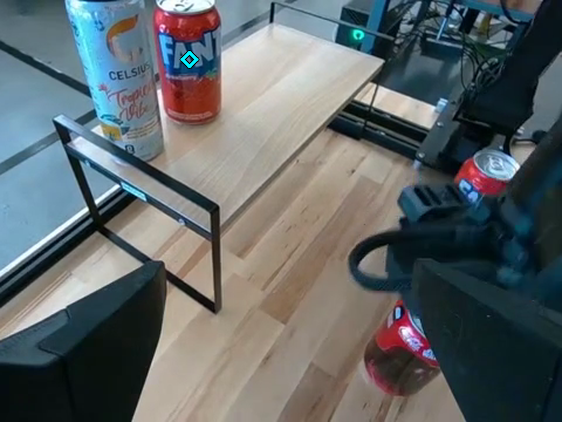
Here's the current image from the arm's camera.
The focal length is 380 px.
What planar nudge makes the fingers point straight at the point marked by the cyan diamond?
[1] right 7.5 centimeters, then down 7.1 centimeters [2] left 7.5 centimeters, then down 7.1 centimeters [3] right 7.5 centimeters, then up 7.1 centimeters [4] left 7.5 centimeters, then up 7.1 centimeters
4
